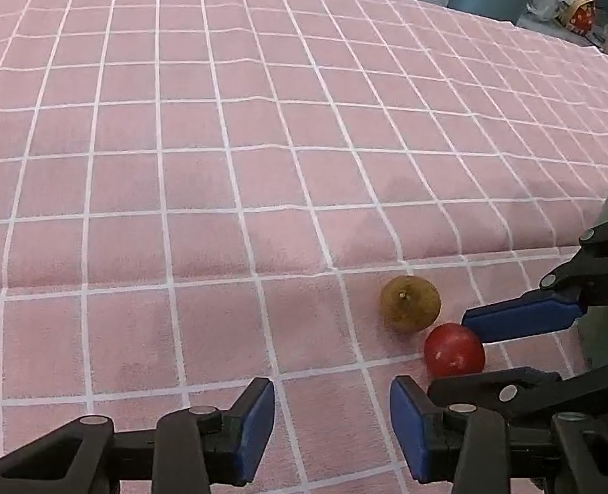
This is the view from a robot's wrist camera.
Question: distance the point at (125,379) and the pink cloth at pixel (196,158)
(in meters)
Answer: 0.133

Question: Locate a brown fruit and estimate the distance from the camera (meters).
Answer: (410,303), 0.216 metres

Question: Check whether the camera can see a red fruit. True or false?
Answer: True.

